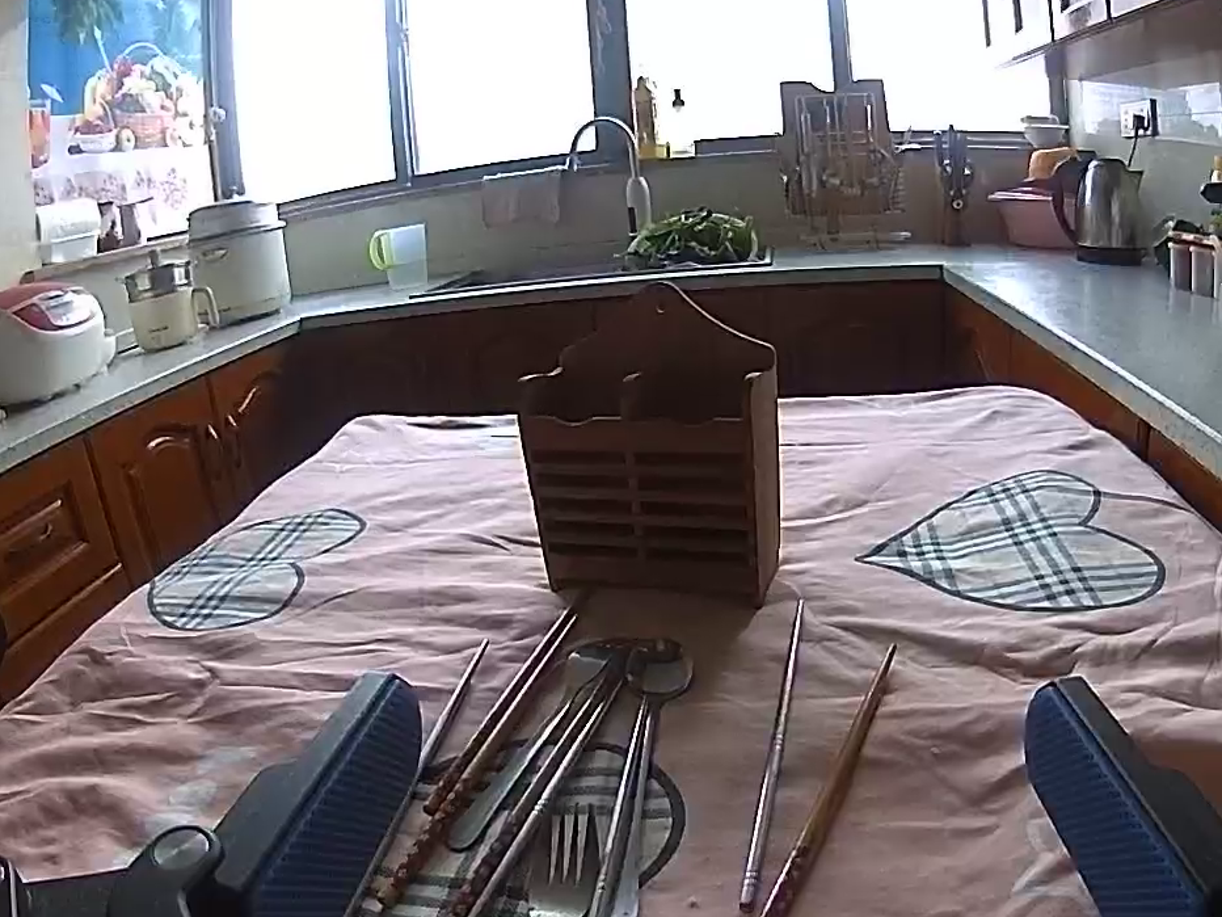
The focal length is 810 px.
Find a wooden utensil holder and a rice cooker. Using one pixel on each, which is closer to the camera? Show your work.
Wooden utensil holder: pixel (652, 434), depth: about 46.0 cm
Rice cooker: pixel (237, 239), depth: about 165.5 cm
Depths: 46.0 < 165.5
Closer: wooden utensil holder
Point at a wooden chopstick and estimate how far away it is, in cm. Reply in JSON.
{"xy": [799, 866], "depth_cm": 27.9}
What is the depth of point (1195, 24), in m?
1.03
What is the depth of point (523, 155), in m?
2.25
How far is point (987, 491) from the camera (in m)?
0.60
